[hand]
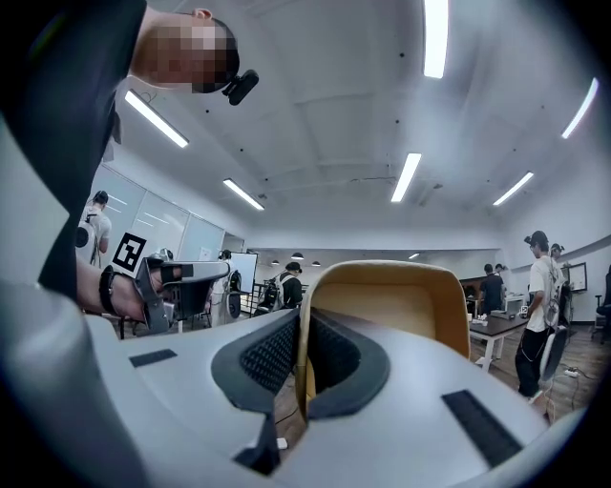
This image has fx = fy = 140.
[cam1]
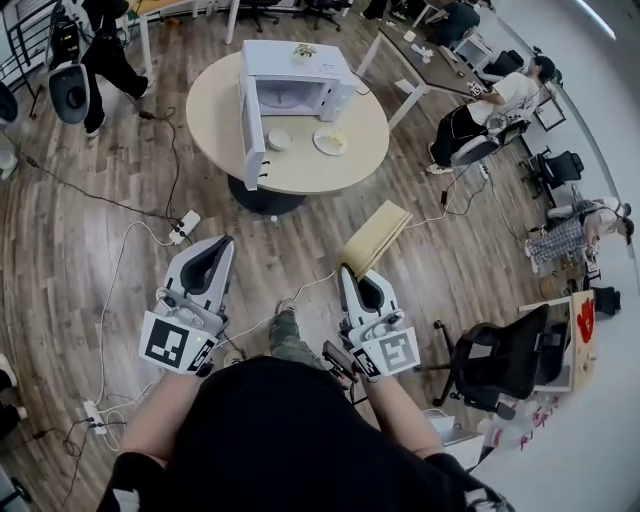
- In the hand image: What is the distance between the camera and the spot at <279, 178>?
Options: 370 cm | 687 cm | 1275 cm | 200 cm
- 370 cm
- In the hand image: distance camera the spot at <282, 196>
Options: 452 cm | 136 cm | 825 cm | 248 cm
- 452 cm
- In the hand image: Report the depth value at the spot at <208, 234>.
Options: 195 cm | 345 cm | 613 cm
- 345 cm
